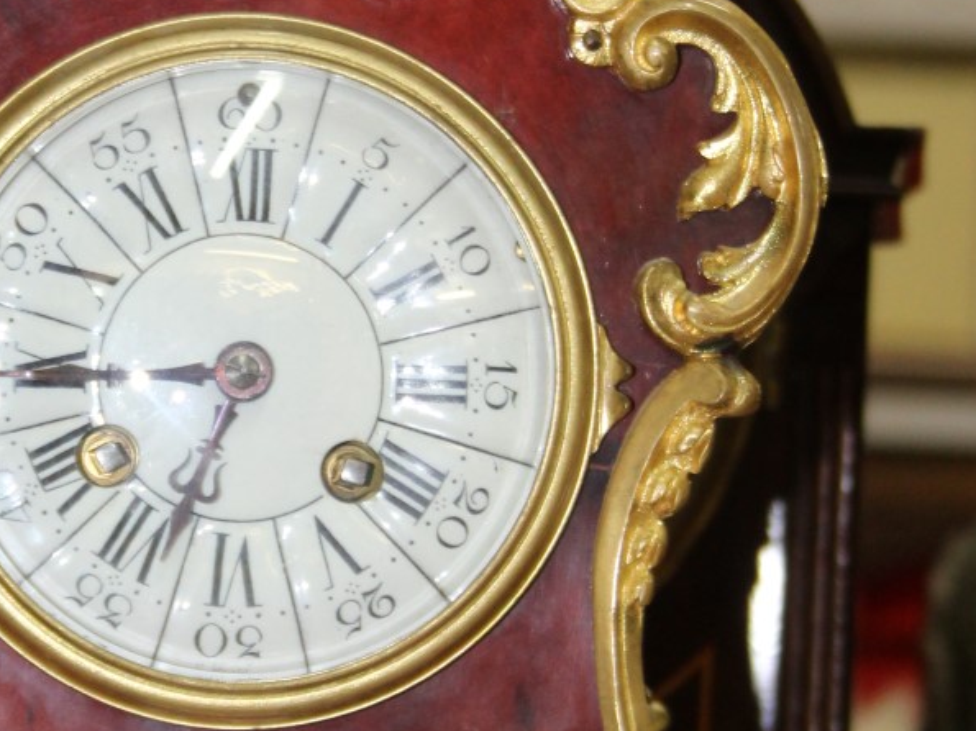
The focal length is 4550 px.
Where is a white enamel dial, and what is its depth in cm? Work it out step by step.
Location: (246, 369)
Edge pixels: (130, 699), (363, 46)
Apparent size = sqrt((363 - 130)**2 + (699 - 46)**2) = 693 px
Real size ~ 10.6 cm
Depth = focal length * real size / apparent size = 4550 * 10.6 / 693 = 69.6 cm
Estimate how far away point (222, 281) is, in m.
0.697
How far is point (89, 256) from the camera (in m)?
0.697
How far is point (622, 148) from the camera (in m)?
0.707
